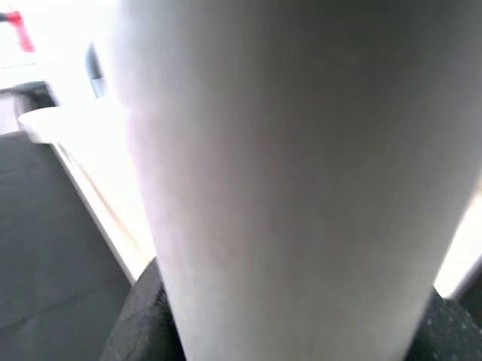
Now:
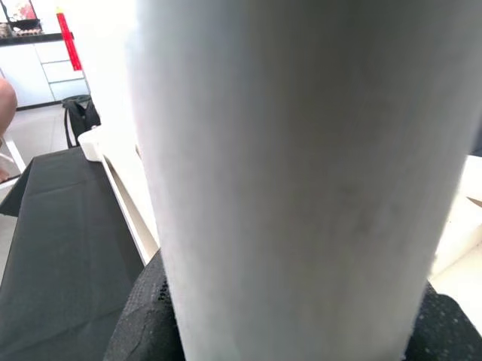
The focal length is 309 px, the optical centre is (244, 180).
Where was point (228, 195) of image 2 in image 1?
[214, 13]
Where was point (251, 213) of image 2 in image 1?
[242, 39]
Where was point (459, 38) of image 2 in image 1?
out of view
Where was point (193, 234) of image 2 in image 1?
[170, 81]
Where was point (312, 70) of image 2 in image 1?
out of view
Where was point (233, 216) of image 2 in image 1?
[220, 44]
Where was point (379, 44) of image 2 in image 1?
out of view
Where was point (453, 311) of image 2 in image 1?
on the gripper
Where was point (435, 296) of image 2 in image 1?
on the gripper
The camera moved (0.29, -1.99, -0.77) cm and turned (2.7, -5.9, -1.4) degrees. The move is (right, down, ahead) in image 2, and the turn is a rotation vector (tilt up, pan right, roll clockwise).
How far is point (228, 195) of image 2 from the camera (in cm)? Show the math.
Same point in image 1: (214, 13)
Lens distortion: small
Without the rotation = (214, 13) rotated by (-2.7, 5.9, 1.4) degrees = (250, 32)
Parallax in y = 32 − 195 = -163 px
Pixels from centre = 32 − 180 = -148 px
Depth = (focal length × move down − pixels from centre × move ahead) / parallax = (309 × (-1.99) − (-148) × (-0.77)) / (-163) = (-614.91 − 113.96) / (-163) = -728.87 / (-163) = 4.5 cm
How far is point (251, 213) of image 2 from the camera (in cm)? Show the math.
Same point in image 1: (242, 39)
Lens distortion: small
Without the rotation = (242, 39) rotated by (-2.7, 5.9, 1.4) degrees = (277, 56)
Parallax in y = 56 − 213 = -157 px
Pixels from centre = 56 − 180 = -124 px
Depth = (focal length × move down − pixels from centre × move ahead) / parallax = (309 × (-1.99) − (-124) × (-0.77)) / (-157) = (-614.91 − 95.48) / (-157) = -710.39 / (-157) = 4.5 cm
